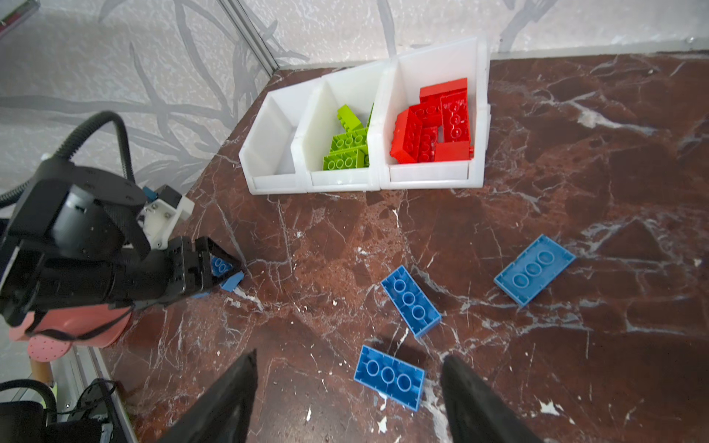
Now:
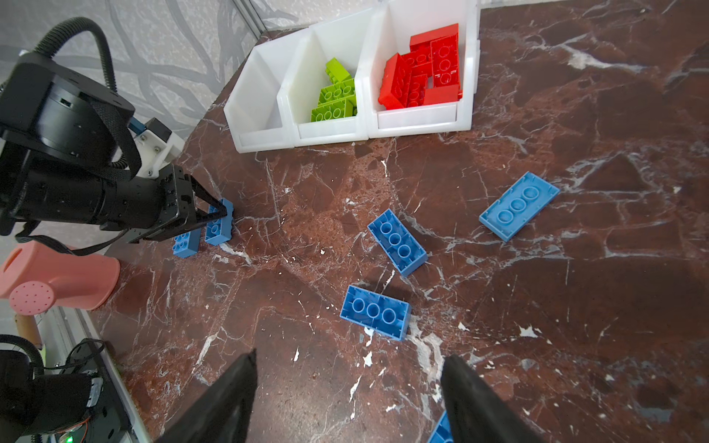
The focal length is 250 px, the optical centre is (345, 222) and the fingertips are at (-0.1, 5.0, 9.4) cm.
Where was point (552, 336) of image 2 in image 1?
[575, 414]
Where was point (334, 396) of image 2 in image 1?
out of view
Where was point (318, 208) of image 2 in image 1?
[330, 255]
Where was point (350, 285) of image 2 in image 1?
[363, 344]
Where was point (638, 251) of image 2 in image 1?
[661, 327]
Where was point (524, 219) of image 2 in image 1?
[540, 285]
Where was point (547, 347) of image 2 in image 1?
[570, 427]
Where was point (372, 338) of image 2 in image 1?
[386, 402]
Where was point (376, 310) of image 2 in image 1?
[390, 375]
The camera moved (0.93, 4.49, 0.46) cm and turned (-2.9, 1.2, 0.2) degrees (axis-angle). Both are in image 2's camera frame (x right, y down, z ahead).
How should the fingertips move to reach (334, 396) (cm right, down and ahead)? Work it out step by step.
Same point in image 1: out of view, so can't triangulate
Depth ~ 24.7 cm
Right of the camera ~ -1.1 cm
Down from the camera ~ 16.0 cm
From the fingertips = (right, down, depth) - fingertips = (-1.1, 16.0, 24.7) - (-0.1, 5.0, 9.4) = (-1.0, 11.0, 15.3) cm
Between the fingers? no
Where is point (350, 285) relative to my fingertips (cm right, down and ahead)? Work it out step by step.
Same point in image 1: (363, 344)
Lens distortion: small, but non-square pixels can throw off triangulation
Depth ~ 26.1 cm
Right of the camera ~ 0.5 cm
Down from the camera ~ 6.2 cm
From the fingertips = (right, down, depth) - fingertips = (0.5, 6.2, 26.1) - (-0.1, 5.0, 9.4) = (0.6, 1.2, 16.7) cm
Between the fingers? no
